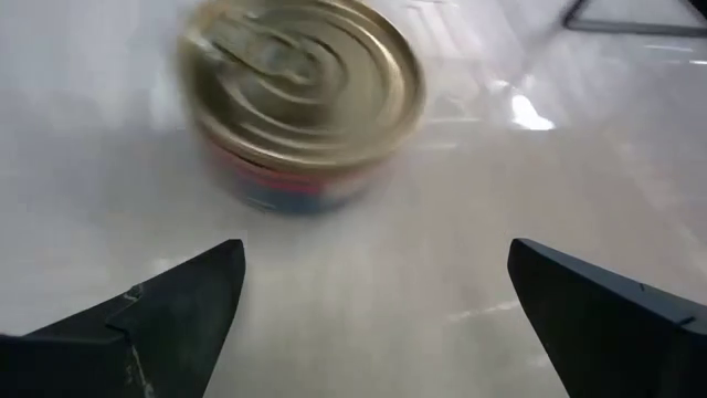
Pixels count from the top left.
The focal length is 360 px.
Operator: distance camera the spot at x=447, y=249
Round it.
Robot: About 16 centimeters from the camera.
Operator: At what distance from the camera does the spot at x=516, y=281 appear? Round it.
Robot: Roughly 10 centimeters from the viewpoint.
Operator: If I drew a straight line from the spot at x=476, y=185 to the spot at x=516, y=281, how long would it be? Round it.
Robot: approx 8 centimeters
Operator: Which one's further back, the spot at x=476, y=185 or the spot at x=292, y=71?
Robot: It would be the spot at x=476, y=185.
Operator: What's the length of the vector from the spot at x=447, y=249 to the spot at x=605, y=232? Round it.
Robot: Straight line: 9 centimeters.
Operator: In this picture, how far from the camera is the spot at x=399, y=58? Round it.
Robot: Around 13 centimeters.
